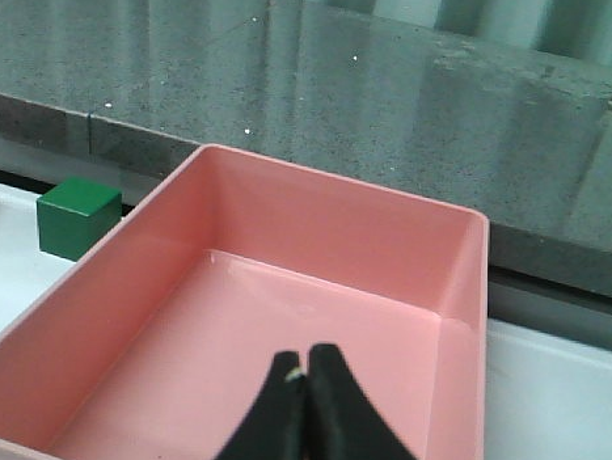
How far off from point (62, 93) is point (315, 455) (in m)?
0.563

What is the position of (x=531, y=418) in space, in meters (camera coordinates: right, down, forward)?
(0.162, 0.136, 0.471)

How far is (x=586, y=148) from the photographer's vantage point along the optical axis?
696 millimetres

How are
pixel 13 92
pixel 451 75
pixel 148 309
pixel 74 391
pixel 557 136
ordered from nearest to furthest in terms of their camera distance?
pixel 74 391 < pixel 148 309 < pixel 13 92 < pixel 557 136 < pixel 451 75

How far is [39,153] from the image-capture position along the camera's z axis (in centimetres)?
59.1

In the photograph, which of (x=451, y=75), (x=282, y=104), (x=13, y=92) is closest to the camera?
(x=13, y=92)

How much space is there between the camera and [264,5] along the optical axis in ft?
3.282

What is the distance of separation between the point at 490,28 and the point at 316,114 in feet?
1.854

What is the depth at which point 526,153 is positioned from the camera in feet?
2.152

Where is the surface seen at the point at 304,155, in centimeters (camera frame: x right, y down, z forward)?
(-0.1, -6.6, 56.6)

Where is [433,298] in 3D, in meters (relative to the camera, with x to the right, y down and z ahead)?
(0.107, 0.057, 0.546)

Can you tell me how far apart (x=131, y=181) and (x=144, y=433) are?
25.4 cm

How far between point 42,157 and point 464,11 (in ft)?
2.463

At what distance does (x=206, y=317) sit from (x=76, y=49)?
36.5 centimetres

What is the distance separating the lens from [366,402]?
0.306ft

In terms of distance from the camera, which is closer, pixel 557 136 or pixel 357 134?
pixel 357 134

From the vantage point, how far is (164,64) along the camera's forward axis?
0.698 m

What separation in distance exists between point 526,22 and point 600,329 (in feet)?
2.156

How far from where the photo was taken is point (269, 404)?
0.301 ft

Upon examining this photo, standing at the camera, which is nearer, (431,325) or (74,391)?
(74,391)

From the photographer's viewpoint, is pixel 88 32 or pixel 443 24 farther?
pixel 443 24

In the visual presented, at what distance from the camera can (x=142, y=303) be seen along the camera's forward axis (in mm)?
466

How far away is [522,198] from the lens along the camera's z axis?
0.563 metres
